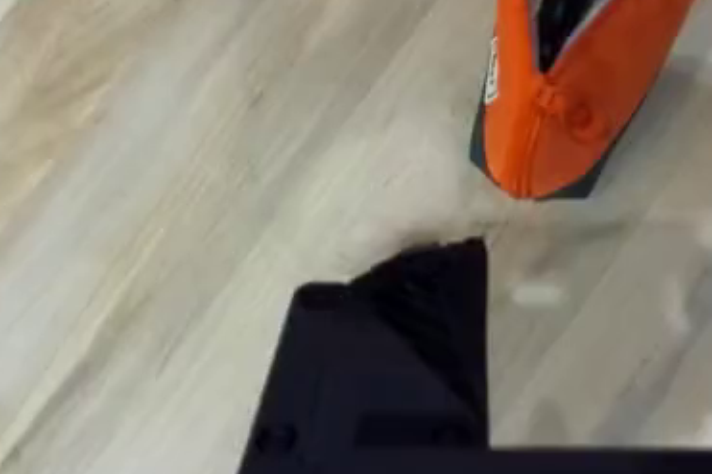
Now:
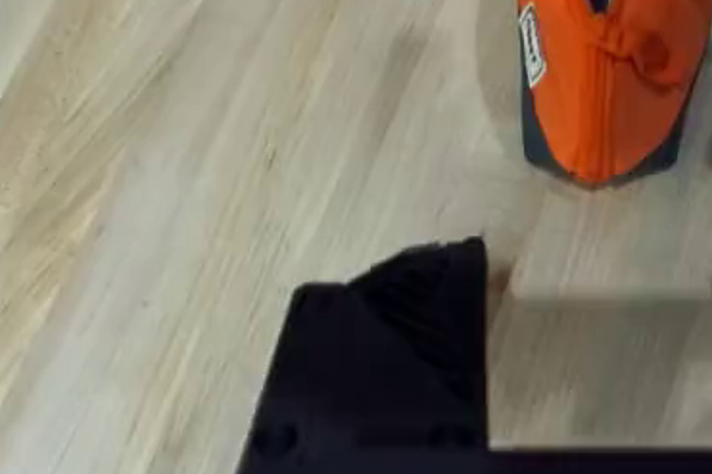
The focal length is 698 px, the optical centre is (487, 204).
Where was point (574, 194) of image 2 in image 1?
[502, 198]
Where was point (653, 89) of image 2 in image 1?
[574, 140]
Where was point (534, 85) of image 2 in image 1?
[487, 103]
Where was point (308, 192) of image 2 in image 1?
[281, 136]
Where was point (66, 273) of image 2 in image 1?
[62, 150]
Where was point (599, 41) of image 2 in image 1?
[535, 96]
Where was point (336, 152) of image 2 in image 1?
[314, 107]
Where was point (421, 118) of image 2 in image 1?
[393, 97]
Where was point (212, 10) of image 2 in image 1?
out of view
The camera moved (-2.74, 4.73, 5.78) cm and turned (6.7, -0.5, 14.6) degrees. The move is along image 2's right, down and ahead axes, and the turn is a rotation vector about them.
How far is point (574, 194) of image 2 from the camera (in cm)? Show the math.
Match in image 1: (502, 198)
Lens distortion: small
With the camera's turn undone = (502, 198) rotated by (-6.7, 0.5, -14.6) degrees = (517, 275)
Shift in y = 275 − 194 = 81 px
Pixels from centre = 275 − 204 = 71 px
Depth = (focal length × move down − pixels from centre × move ahead) / shift = (698 × 4.73 − 71 × 5.78) / 81 = (3301.54 − 410.38) / 81 = 2891.16 / 81 = 35.7 cm
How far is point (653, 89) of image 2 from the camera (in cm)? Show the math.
Match in image 1: (574, 140)
Lens distortion: small
With the camera's turn undone = (574, 140) rotated by (-6.7, 0.5, -14.6) degrees = (571, 200)
Shift in y = 200 − 89 = 111 px
Pixels from centre = 200 − 204 = -4 px
Depth = (focal length × move down − pixels from centre × move ahead) / shift = (698 × 4.73 − (-4) × 5.78) / 111 = (3301.54 − (-23.12)) / 111 = 3324.66 / 111 = 30.0 cm
